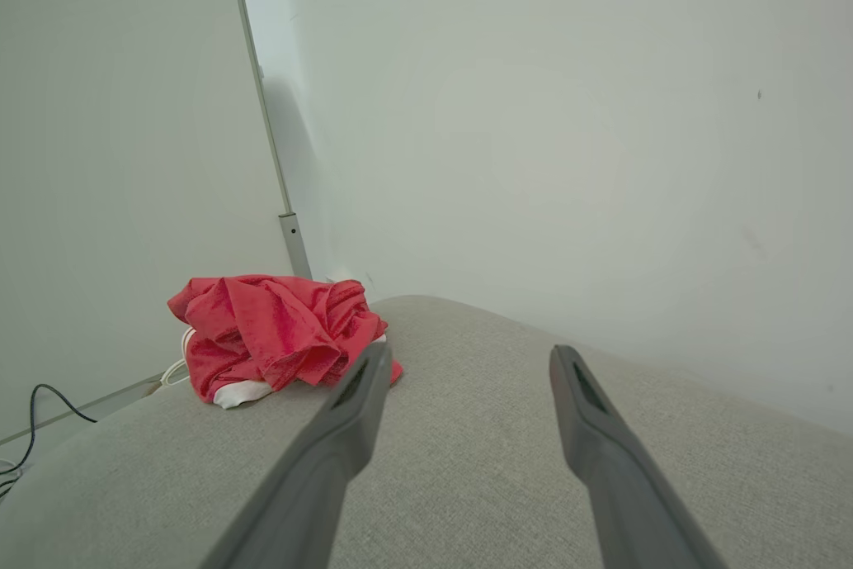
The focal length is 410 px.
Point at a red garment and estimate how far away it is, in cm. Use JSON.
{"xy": [287, 327], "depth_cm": 34.6}
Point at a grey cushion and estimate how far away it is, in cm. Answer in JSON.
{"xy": [829, 517], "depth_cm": 22.4}
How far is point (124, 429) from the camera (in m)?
0.336
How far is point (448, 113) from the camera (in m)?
0.751
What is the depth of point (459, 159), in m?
0.770
